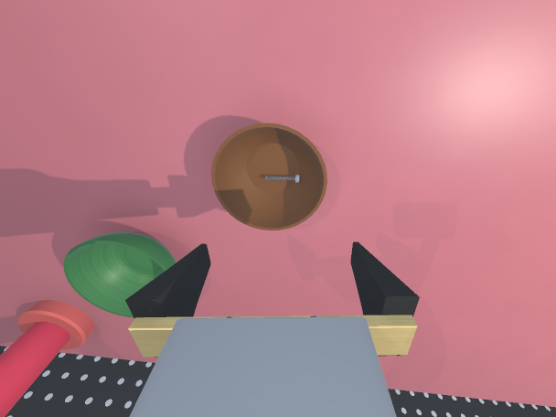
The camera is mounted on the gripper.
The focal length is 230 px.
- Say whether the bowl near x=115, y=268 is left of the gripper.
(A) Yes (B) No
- A
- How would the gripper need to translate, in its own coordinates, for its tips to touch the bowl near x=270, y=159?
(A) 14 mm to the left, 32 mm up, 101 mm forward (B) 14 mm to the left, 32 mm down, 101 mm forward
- A
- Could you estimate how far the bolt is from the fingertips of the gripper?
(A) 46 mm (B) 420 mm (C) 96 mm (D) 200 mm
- C
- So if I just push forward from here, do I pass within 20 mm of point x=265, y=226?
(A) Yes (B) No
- B
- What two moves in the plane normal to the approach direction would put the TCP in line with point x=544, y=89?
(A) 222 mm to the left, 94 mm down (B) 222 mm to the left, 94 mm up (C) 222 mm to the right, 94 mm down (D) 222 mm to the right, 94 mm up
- D
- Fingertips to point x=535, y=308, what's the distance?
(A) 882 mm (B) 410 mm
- B
